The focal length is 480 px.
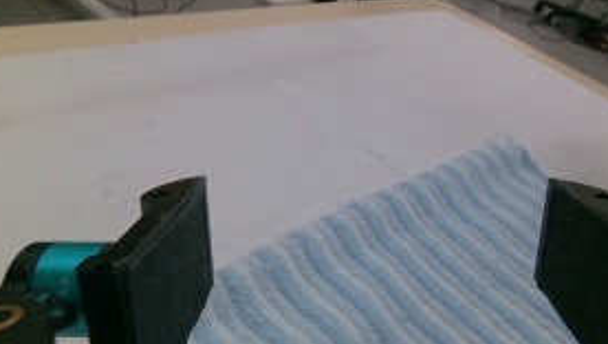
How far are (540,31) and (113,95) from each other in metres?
3.22

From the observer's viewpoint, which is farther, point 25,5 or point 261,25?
point 25,5

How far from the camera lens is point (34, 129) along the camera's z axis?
24.8 cm

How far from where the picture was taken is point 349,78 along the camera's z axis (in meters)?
0.37

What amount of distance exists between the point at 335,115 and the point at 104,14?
161.1 cm

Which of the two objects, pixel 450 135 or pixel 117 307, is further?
pixel 450 135

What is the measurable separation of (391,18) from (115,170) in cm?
36.9

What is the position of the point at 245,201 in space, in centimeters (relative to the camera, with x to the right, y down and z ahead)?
(-2.9, 1.5, 24.0)

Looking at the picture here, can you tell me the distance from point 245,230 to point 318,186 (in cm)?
5.4

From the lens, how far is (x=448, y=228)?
25.6 centimetres

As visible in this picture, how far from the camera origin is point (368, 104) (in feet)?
1.14

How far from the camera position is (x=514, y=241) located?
260 mm

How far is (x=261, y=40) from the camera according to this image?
0.39 meters

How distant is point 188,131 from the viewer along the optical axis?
10.84 inches

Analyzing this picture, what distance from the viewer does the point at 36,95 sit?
0.27 m

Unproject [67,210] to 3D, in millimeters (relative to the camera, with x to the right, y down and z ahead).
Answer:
(-102, 17, 211)

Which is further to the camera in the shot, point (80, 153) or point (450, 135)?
point (450, 135)

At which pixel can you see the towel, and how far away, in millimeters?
[432,327], 202 millimeters
